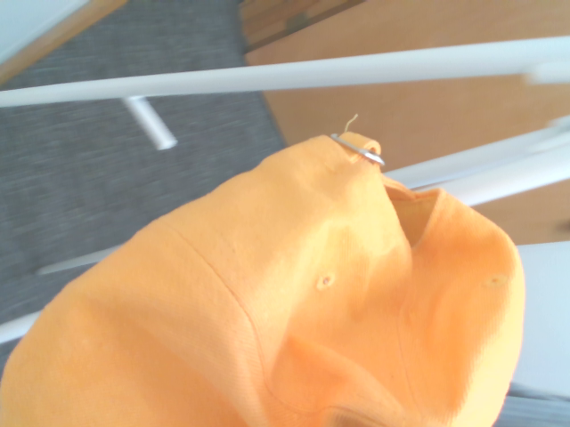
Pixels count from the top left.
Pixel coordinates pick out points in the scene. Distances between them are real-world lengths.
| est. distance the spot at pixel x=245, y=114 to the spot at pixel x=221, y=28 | 0.3 m |
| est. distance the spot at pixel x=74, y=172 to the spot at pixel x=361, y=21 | 1.0 m |
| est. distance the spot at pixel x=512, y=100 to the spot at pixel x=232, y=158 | 0.9 m |
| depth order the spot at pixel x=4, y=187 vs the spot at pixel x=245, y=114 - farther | The spot at pixel x=245, y=114 |
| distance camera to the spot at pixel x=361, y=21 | 1.7 m |
